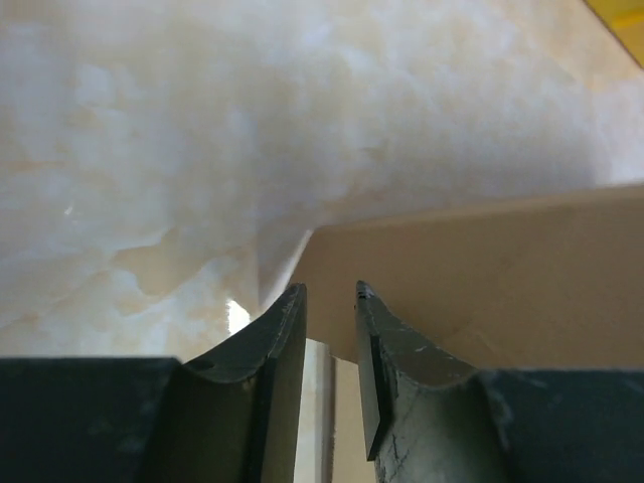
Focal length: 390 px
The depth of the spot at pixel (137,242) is 17.4cm.
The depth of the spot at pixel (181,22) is 17.6cm.
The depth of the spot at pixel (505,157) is 34.9cm.
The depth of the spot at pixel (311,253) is 22.1cm.
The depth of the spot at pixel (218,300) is 20.1cm.
